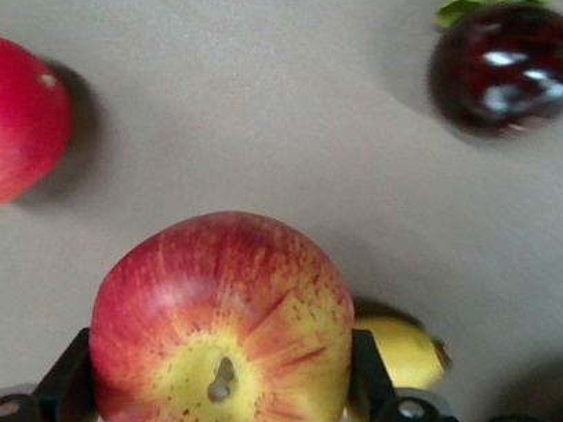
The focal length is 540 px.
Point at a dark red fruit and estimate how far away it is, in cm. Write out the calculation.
Location: (507, 68)
Opposite edges: (507, 2), (507, 135)
Size in pixels = 135 − 2 = 133 px
Physical size ≈ 5.3 cm
Depth = focal length × physical size ÷ size in pixels = 540 × 5.3 ÷ 133 = 21.5 cm
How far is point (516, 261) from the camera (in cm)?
26.0
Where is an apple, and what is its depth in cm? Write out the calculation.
Location: (221, 337)
Opposite edges: (89, 344), (350, 358)
Size in pixels = √((350 − 89)² + (358 − 344)²) = 261 px
Physical size ≈ 6.7 cm
Depth = focal length × physical size ÷ size in pixels = 540 × 6.7 ÷ 261 = 13.9 cm
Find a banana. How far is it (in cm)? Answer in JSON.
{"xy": [414, 357], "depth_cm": 23.9}
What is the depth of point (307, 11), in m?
0.260
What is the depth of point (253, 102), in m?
0.268
